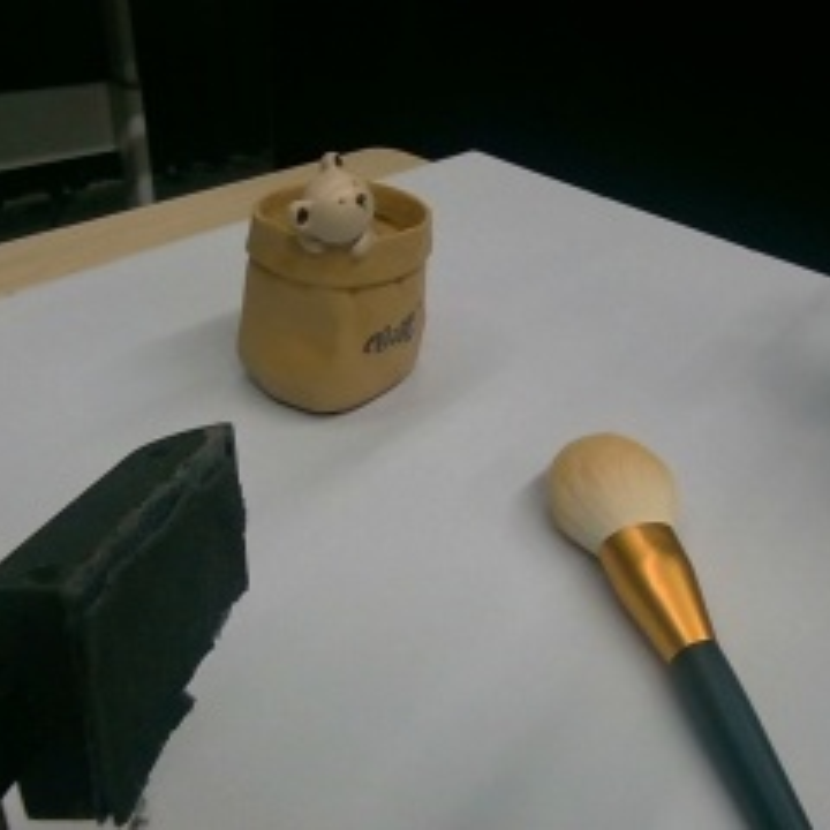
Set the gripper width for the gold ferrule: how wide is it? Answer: Around 2.4cm
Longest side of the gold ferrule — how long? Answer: Around 4.4cm
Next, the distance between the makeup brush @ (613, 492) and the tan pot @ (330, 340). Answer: Around 12.7cm
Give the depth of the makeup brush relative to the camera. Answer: Around 26.6cm
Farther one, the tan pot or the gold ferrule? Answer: The tan pot
